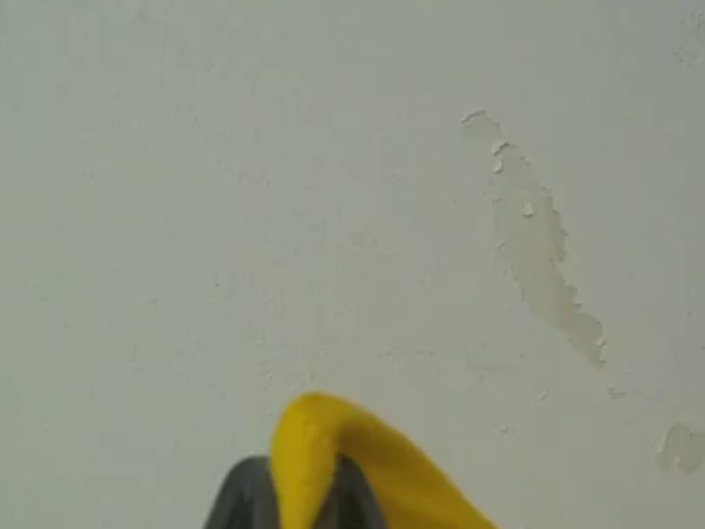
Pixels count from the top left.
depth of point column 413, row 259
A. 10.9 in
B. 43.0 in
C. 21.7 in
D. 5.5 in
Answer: A.
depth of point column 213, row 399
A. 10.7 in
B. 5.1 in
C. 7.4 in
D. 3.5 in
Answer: A.
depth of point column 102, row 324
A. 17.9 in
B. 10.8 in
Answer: B.
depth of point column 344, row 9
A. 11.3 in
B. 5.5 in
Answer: A.
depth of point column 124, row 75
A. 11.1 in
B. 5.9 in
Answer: A.
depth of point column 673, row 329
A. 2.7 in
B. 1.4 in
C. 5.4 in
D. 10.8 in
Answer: D.
